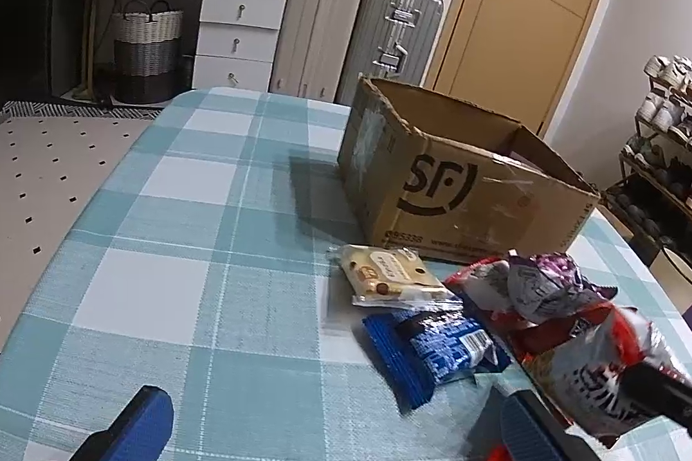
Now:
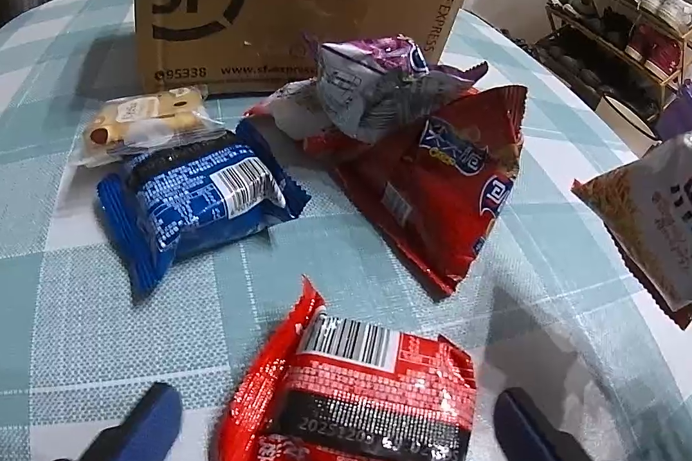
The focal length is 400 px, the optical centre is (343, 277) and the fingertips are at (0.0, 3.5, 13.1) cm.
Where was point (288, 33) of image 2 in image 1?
[481, 224]
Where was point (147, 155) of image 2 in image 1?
[415, 313]
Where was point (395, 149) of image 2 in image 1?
[552, 335]
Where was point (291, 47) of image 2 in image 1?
[480, 235]
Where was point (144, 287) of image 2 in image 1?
[413, 404]
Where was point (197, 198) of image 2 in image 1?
[455, 352]
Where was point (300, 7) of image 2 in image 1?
[496, 209]
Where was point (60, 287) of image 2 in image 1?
[342, 392]
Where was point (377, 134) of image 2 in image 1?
[541, 319]
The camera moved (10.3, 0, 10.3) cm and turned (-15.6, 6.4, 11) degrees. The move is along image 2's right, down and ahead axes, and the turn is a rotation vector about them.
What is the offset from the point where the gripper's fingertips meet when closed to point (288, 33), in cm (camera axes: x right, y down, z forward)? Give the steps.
Match in image 1: (481, 224)
Lens distortion: too large to triangulate
Depth by eye ≈ 22.2 cm
Right of the camera ≈ -3.6 cm
Down from the camera ≈ -15.8 cm
From the fingertips = (right, down, depth) - fingertips = (-3.6, -15.8, 22.2) - (0.0, 3.5, 13.1) = (-3.6, -19.3, 9.1) cm
Would the fingertips close on that exact spot? no
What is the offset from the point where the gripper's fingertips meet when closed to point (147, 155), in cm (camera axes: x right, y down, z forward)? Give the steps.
Match in image 1: (415, 313)
Lens distortion: too large to triangulate
Depth by eye ≈ 15.9 cm
Right of the camera ≈ -8.9 cm
Down from the camera ≈ -5.5 cm
From the fingertips = (right, down, depth) - fingertips = (-8.9, -5.5, 15.9) - (0.0, 3.5, 13.1) = (-8.9, -9.0, 2.8) cm
Would the fingertips close on that exact spot? no
